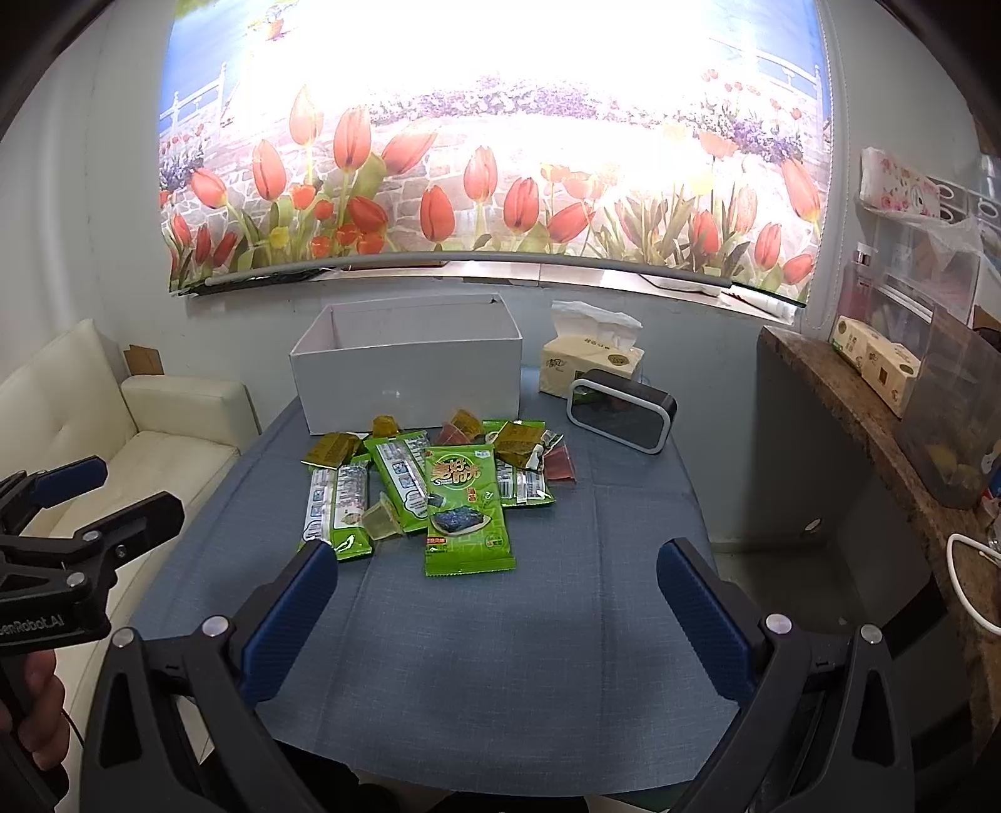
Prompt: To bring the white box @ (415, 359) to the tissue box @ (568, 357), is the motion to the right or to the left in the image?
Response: Right.

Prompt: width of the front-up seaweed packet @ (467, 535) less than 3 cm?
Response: No.

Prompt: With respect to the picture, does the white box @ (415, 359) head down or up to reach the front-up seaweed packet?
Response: Down.

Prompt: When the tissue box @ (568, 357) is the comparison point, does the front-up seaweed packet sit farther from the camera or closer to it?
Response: Closer.

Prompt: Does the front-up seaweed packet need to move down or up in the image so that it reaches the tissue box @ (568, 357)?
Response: Up.

